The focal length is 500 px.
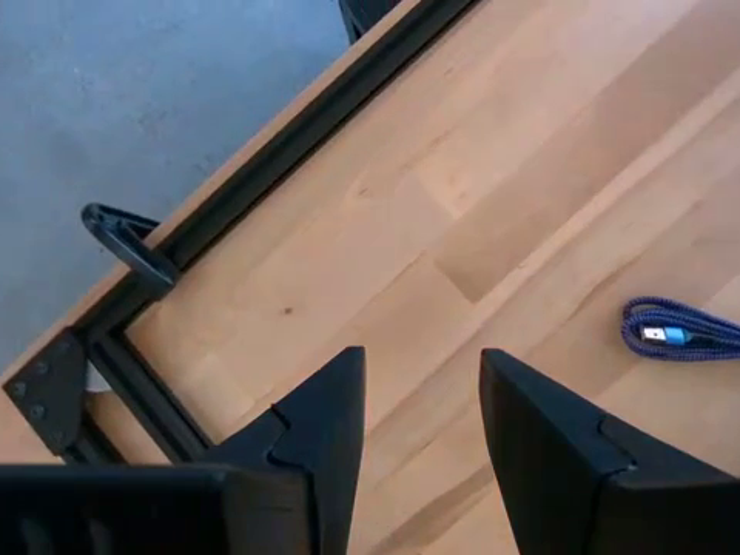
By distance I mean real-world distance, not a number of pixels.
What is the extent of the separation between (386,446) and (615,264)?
185 mm

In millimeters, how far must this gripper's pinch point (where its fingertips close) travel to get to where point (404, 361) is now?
214

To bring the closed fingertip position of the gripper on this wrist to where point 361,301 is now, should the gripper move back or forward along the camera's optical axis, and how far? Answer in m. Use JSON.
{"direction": "forward", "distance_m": 0.216}

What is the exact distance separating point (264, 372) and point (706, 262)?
28.9cm

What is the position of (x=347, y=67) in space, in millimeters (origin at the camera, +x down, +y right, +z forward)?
(-135, -14, 320)

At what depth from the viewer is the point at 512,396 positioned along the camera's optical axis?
3.29 inches

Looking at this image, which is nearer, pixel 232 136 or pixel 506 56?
pixel 506 56

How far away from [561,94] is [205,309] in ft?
0.90

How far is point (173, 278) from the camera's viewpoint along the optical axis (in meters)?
0.32

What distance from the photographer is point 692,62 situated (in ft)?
1.03

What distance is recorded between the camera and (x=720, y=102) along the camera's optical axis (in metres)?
0.31

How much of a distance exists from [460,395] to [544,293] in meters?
0.08

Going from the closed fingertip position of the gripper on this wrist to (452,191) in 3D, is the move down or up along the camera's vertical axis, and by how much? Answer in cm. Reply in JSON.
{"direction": "up", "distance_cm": 7.6}

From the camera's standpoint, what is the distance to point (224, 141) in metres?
1.19

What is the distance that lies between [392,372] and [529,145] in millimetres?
171

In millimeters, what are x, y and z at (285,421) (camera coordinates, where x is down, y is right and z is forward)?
(20, -12, 70)

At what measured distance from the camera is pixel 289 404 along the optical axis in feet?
0.25

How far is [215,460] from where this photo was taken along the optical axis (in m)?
0.06

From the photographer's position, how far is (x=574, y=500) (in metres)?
0.06

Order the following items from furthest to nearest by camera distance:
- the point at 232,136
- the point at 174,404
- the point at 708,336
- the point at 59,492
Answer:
the point at 232,136 → the point at 174,404 → the point at 708,336 → the point at 59,492

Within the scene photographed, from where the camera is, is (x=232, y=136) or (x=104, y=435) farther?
(x=232, y=136)

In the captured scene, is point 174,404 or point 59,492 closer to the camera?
point 59,492

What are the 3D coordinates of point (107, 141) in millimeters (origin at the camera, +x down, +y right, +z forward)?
(-335, -645, 1226)

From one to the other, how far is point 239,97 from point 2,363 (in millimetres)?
862

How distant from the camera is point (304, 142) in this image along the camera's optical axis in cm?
32.5

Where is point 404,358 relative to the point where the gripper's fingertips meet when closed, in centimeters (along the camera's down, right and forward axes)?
(3.2, 1.1, 21.1)

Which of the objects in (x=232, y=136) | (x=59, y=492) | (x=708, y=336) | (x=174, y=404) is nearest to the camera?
(x=59, y=492)
